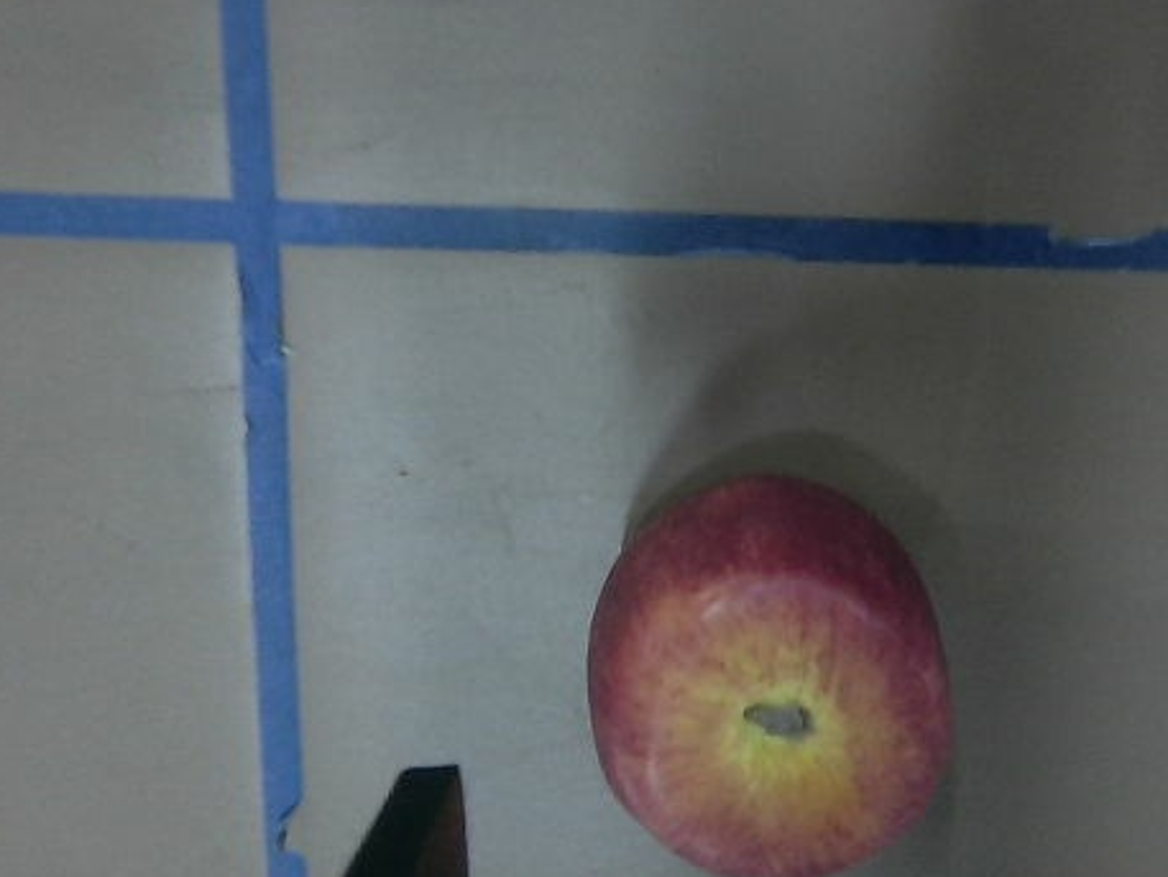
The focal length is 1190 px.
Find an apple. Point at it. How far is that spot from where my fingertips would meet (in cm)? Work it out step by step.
Where the fingertips would meet: at (819, 785), depth ≈ 16.0 cm
Apple: at (768, 668), depth ≈ 22.0 cm
Forward = object depth - fingertip depth = 22.0 - 16.0 = 6.0 cm
Right of the fingertips ≈ -0.5 cm
Down from the fingertips ≈ 0.0 cm
Total distance = √(forward² + right² + down²) = √(6.0² + (-0.5)² + 0.0²) = 6.0 cm
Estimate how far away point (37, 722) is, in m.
0.29
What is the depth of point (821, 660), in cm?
22.0
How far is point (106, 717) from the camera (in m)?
0.29
